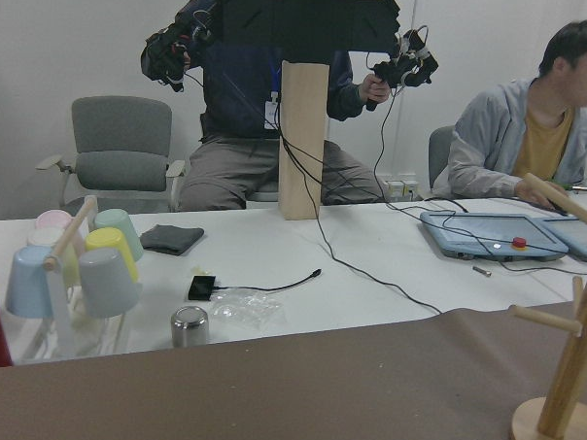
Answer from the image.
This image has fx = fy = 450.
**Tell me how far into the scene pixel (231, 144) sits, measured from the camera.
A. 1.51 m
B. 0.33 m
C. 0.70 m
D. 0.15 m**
A

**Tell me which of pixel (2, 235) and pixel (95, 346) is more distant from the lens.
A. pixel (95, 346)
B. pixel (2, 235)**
B

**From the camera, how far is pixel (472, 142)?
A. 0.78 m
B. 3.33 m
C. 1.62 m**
C

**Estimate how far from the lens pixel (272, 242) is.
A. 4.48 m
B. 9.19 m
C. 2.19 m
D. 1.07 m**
D

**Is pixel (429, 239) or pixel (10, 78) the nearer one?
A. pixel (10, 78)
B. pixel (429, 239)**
B

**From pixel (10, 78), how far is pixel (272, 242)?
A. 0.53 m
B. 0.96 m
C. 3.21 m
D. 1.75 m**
D

